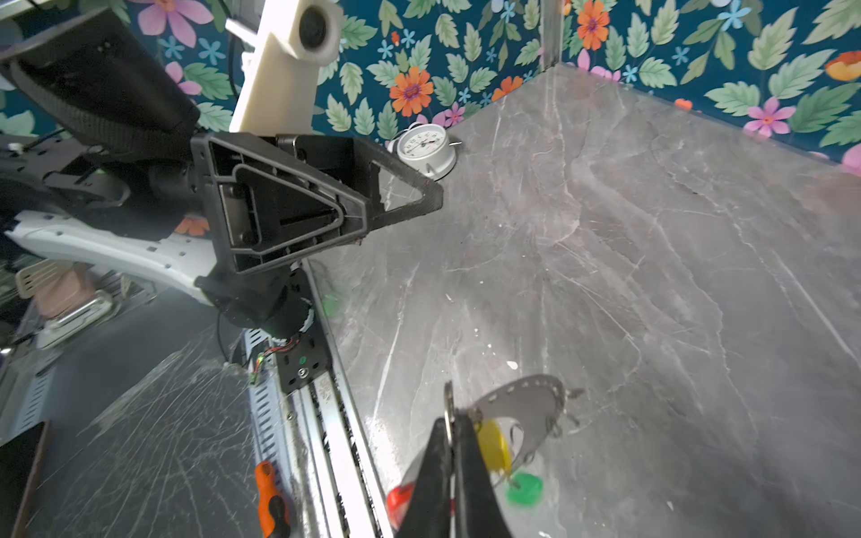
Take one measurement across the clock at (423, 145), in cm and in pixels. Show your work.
Actual size ≈ 12.0 cm
Edges: (405, 132), (453, 165)
Apparent size = √((453 - 405)² + (165 - 132)²) = 58 px
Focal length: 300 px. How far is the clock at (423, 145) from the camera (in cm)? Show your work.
Distance from the camera = focal length · actual size / apparent size = 300 · 12.0 / 58 = 62.1 cm
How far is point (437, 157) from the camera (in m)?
0.573
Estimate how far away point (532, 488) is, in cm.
29.5
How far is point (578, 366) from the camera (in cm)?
34.8
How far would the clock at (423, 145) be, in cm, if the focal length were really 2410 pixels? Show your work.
Distance from the camera = focal length · actual size / apparent size = 2410 · 12.0 / 58 = 498.6 cm
